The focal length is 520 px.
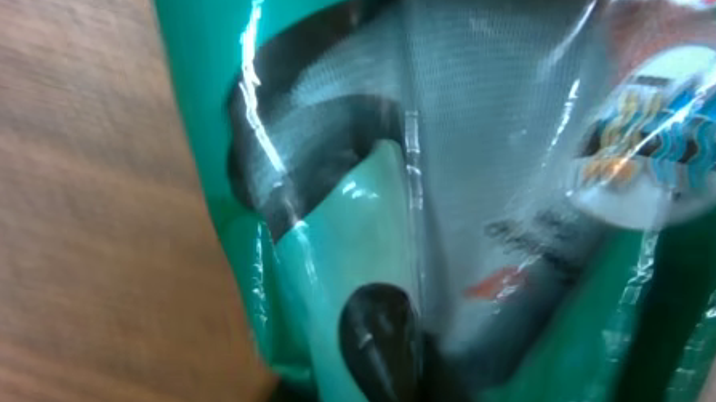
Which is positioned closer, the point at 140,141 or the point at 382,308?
the point at 382,308

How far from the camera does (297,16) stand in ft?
0.268

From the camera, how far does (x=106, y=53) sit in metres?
0.090

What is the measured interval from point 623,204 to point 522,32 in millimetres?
37

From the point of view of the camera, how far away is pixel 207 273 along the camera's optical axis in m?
0.099

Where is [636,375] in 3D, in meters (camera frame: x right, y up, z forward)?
(0.057, -0.036, 0.107)

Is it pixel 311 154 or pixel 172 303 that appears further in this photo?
pixel 172 303

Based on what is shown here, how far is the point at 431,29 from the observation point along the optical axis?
0.085 m

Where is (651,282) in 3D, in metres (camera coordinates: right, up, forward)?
(0.057, -0.016, 0.100)

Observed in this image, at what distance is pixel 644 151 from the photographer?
0.092 meters

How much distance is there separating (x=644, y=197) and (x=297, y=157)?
6.4 cm

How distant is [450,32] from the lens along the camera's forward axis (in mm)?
86

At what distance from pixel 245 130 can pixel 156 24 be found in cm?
2.8

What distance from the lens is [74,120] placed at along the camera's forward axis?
9.3 centimetres

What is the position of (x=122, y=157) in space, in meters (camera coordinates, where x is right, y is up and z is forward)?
(-0.043, 0.008, 0.094)

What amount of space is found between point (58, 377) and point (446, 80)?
0.092 m

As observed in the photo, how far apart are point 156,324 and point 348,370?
48 millimetres

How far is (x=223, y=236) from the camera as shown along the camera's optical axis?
9.5 centimetres

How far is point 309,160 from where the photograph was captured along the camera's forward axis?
79 millimetres
